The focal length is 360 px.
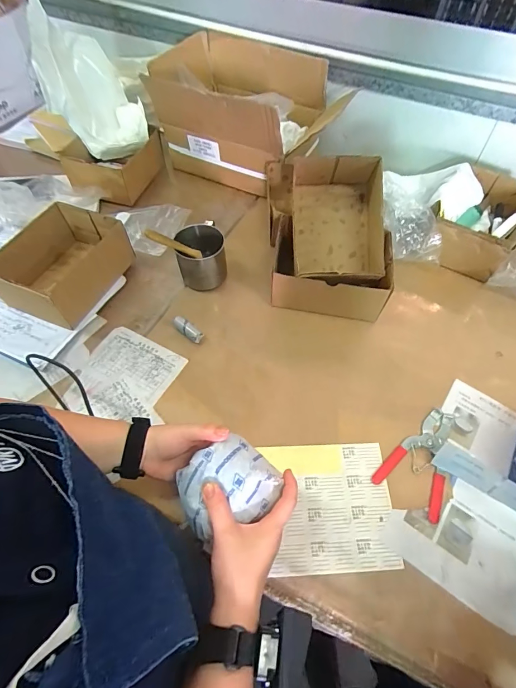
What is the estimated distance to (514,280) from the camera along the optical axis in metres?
0.664

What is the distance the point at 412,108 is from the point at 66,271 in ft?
2.635

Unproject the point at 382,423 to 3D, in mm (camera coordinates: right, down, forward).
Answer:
(194, 123, 552)

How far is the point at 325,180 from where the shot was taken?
638mm

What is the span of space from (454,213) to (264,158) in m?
0.403

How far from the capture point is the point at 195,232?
2.205 feet

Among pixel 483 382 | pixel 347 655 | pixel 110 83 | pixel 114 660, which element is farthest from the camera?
pixel 347 655

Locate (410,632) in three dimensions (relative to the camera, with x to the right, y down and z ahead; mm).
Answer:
(180, 340, 418)

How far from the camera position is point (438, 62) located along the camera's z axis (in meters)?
0.667

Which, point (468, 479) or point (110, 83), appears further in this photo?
point (110, 83)

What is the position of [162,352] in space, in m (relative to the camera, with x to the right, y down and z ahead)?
(-0.161, 0.015, 0.618)

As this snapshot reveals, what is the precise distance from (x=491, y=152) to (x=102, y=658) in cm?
100.7

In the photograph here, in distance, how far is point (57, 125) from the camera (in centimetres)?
100.1

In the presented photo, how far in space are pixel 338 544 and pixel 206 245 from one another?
54.0cm

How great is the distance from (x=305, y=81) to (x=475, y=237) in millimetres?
539

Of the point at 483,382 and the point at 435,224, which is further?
the point at 435,224

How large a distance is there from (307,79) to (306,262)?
0.475 m

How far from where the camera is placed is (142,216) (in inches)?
30.90

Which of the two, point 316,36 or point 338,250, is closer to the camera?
point 338,250

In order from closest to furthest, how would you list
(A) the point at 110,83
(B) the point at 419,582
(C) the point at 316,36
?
(B) the point at 419,582
(C) the point at 316,36
(A) the point at 110,83

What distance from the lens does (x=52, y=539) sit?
0.218 meters

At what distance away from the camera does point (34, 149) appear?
97.5 centimetres

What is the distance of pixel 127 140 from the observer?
2.729 ft
